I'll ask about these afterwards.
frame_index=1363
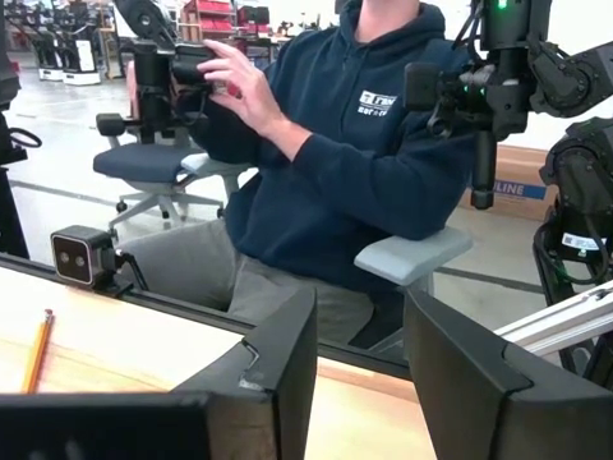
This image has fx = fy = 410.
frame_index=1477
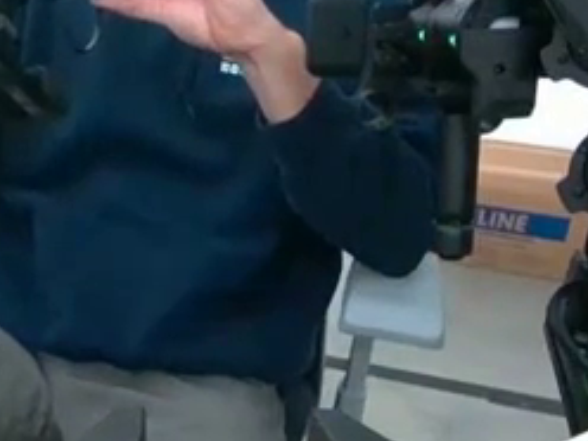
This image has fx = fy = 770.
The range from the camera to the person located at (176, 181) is 0.57 m.
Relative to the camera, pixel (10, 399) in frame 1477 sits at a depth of 0.57 m.
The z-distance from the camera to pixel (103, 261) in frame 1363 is 0.40 m.
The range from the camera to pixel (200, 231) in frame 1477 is 0.57 m.
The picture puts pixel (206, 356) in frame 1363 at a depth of 0.36 m.
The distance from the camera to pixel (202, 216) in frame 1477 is 0.57 m.
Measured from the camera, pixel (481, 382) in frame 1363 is 0.06 m away.
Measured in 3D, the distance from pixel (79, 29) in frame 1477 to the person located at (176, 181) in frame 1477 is 0.13 m.
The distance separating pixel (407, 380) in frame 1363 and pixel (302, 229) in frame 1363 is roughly 0.30 m.
